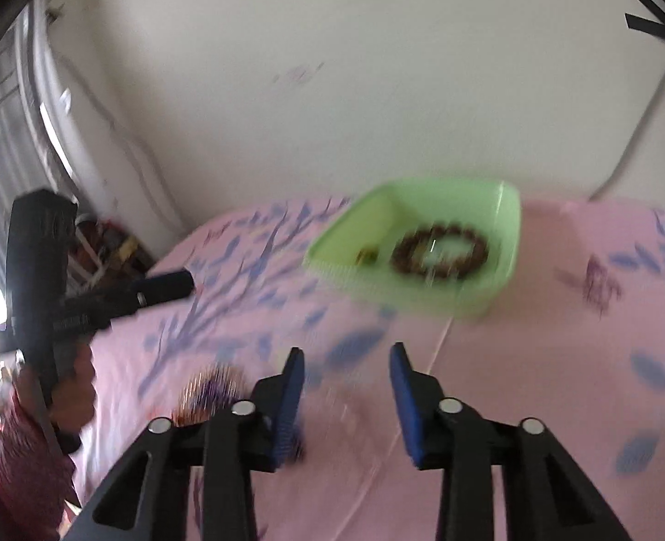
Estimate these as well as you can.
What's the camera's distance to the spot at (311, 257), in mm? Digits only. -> 248
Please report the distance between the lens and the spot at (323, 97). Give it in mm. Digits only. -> 324
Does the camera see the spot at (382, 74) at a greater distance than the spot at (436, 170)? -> Nope
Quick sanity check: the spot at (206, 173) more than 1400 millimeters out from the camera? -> Nope
